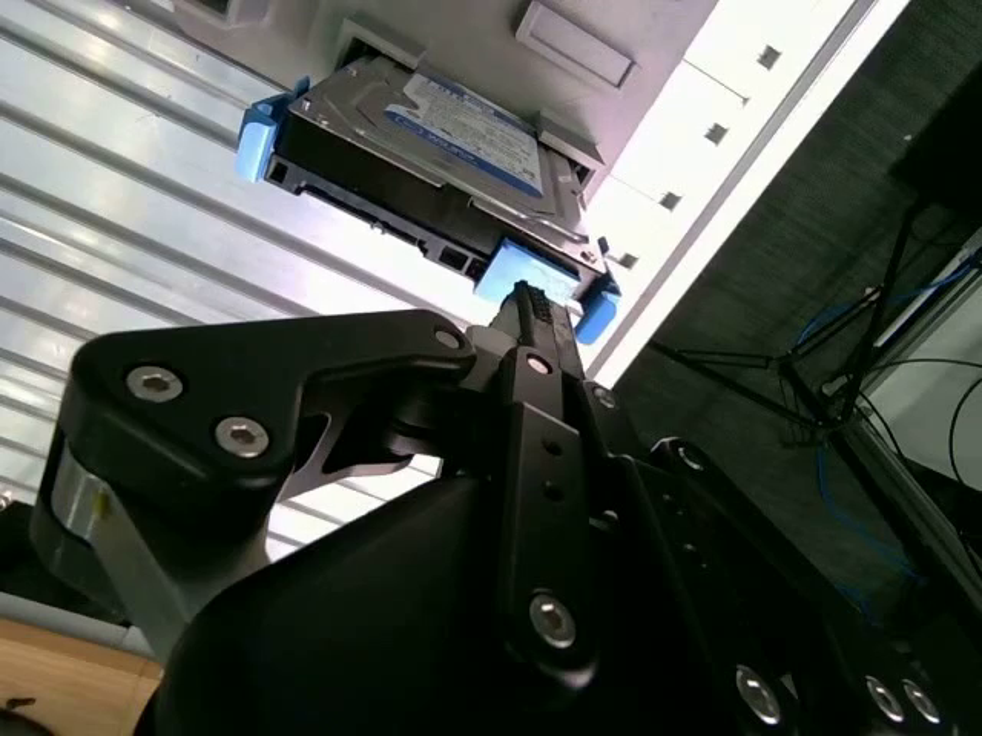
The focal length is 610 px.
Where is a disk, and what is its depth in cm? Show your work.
Pixel: (431, 129)
Opposite edges: (330, 75), (580, 207)
Size in the image = √((580 − 330)² + (207 − 75)²) = 283 px
Real size ≈ 9.6 cm
Distance from the camera = focal length × real size / size in the image = 610 × 9.6 / 283 = 20.7 cm
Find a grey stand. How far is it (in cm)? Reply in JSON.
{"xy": [675, 138], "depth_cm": 30.8}
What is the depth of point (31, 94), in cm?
30.2
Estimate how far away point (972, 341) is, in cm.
114.2
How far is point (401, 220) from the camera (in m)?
0.175
